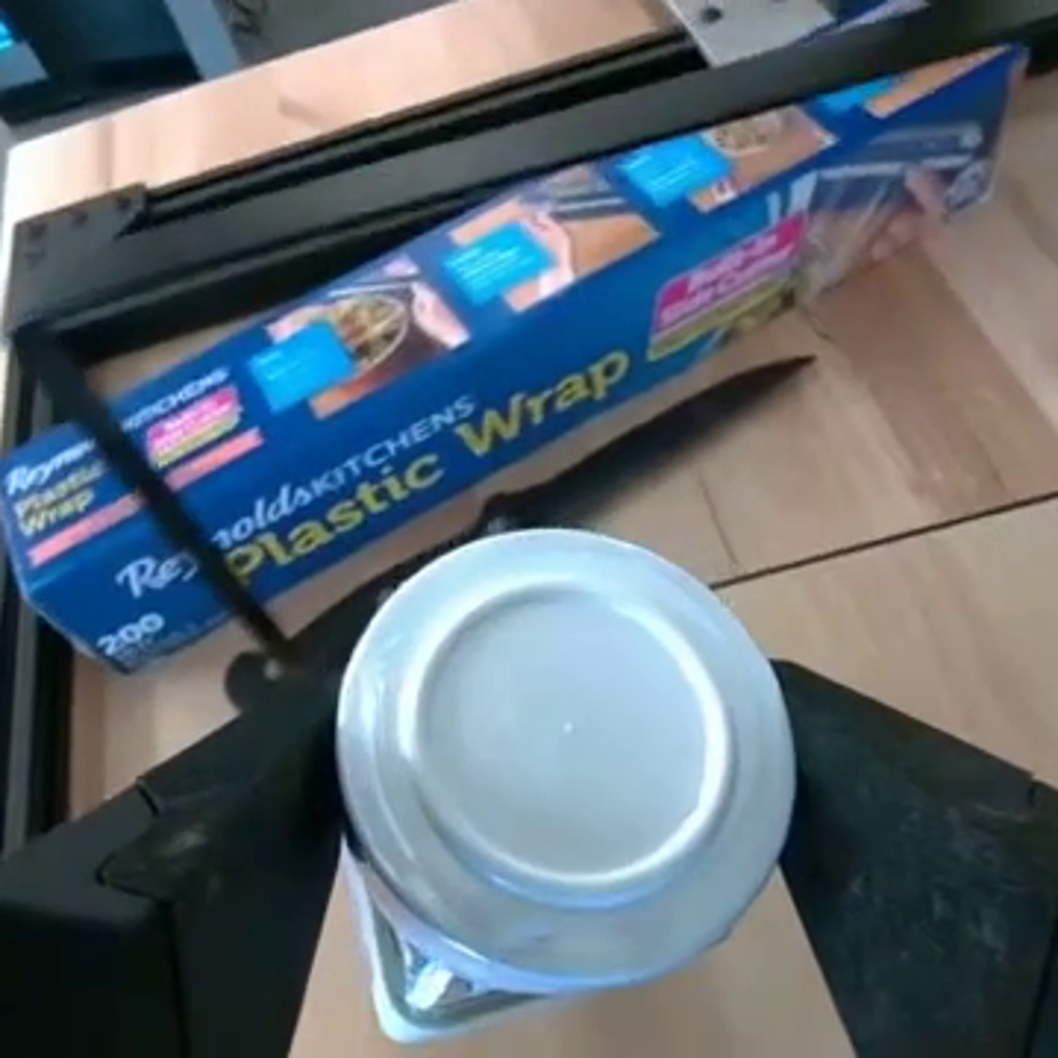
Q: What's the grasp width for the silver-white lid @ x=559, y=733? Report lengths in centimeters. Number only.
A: 4.3
